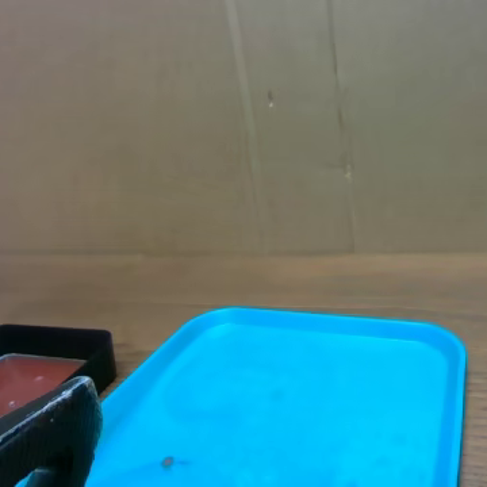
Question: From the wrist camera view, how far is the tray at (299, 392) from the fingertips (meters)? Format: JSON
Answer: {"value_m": 0.305}

